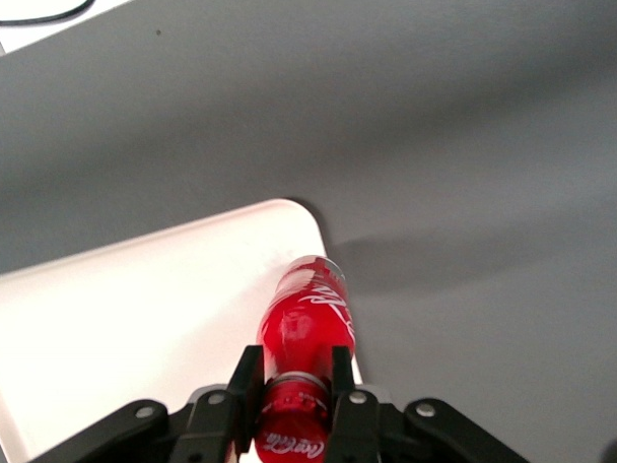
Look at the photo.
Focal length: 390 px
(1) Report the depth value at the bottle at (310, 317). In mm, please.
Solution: 182
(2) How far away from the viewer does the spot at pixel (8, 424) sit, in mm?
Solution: 401
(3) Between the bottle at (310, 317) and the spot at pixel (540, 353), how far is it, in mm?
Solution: 292
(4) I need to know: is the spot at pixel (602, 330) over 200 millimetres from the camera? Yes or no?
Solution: Yes
